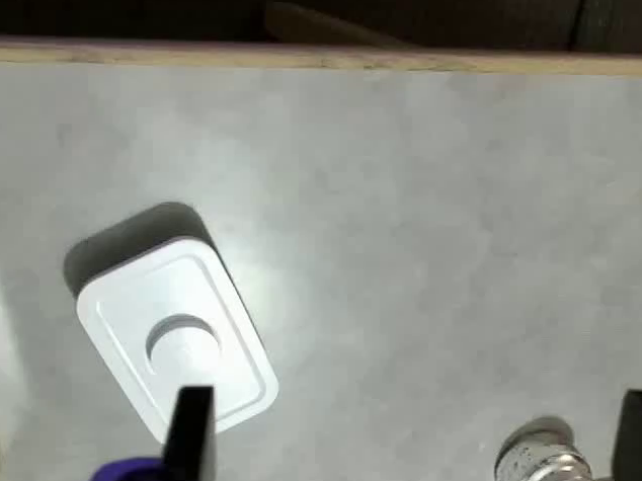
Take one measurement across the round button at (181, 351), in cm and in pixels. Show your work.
Physical size ≈ 5.1 cm
Edge pixels: (148, 353), (220, 350)
Size in pixels = √((220 − 148)² + (353 − 350)²) = 72 px
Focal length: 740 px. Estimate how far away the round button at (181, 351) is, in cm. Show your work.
Depth = focal length × physical size ÷ size in pixels = 740 × 5.1 ÷ 72 = 52.4 cm
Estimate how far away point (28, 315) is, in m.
0.532
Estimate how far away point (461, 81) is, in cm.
52.0
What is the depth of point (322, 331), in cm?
59.3
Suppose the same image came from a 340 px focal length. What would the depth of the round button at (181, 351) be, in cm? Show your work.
Depth = focal length × physical size ÷ size in pixels = 340 × 5.1 ÷ 72 = 24.1 cm
